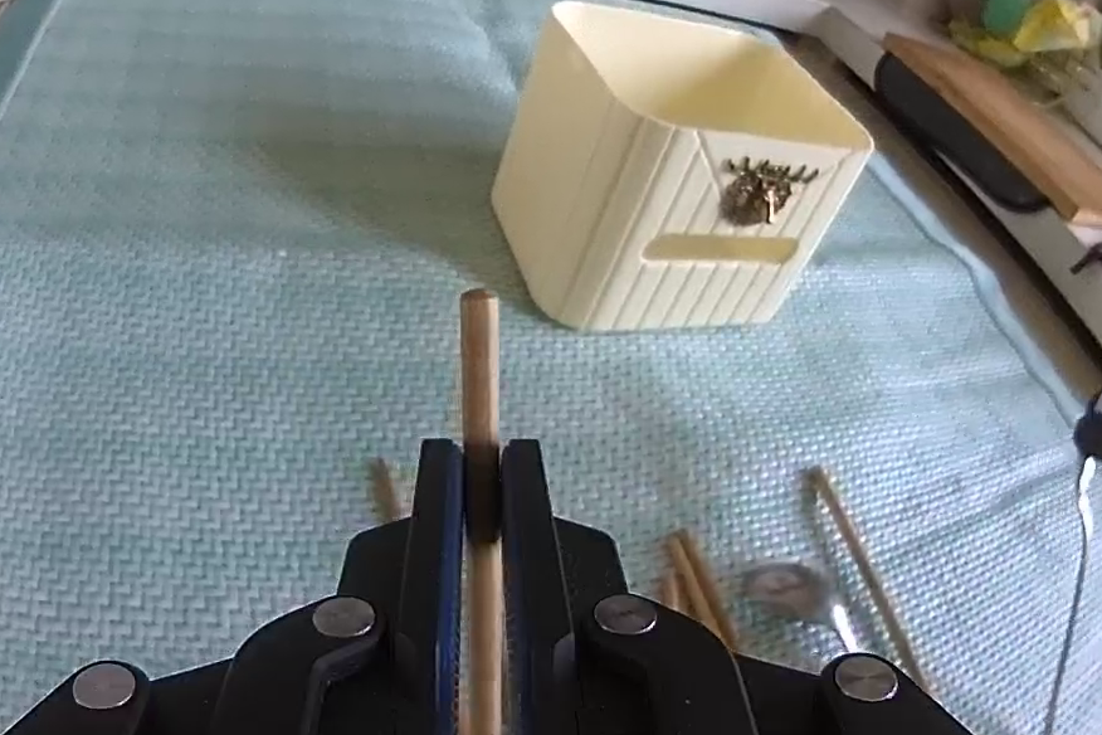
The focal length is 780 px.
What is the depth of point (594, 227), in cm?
35.5
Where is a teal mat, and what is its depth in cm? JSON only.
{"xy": [179, 239], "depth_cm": 36.9}
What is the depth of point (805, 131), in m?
0.407
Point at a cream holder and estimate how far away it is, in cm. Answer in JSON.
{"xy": [682, 170], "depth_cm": 32.9}
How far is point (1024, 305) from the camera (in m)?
0.544
